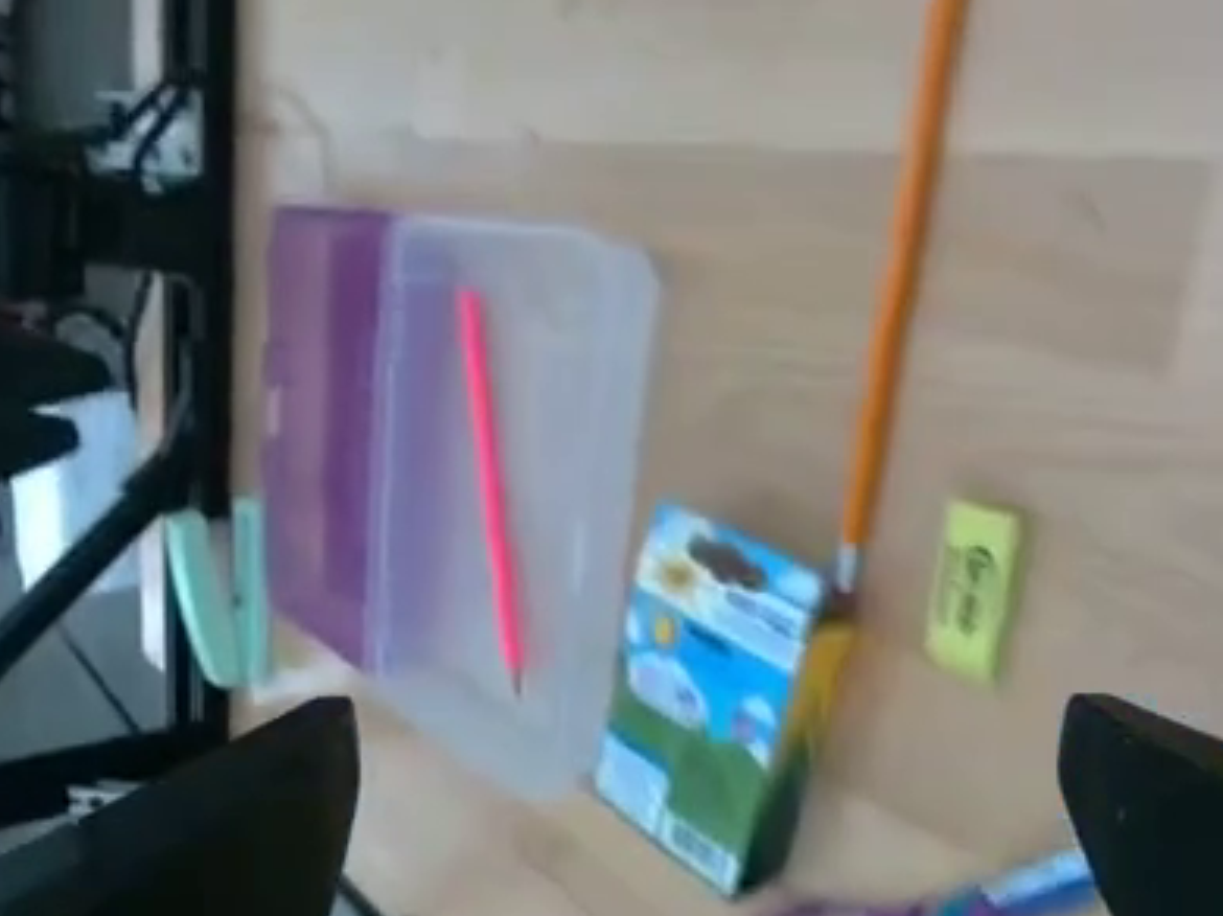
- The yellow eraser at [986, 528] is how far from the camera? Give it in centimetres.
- approximately 27.2 centimetres
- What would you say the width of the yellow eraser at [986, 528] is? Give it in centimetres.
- approximately 2.1 centimetres
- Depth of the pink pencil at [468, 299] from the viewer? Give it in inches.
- approximately 17.2 inches
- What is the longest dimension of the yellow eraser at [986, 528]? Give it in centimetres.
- approximately 4.7 centimetres
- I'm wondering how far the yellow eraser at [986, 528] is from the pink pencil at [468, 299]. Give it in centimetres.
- approximately 25.2 centimetres
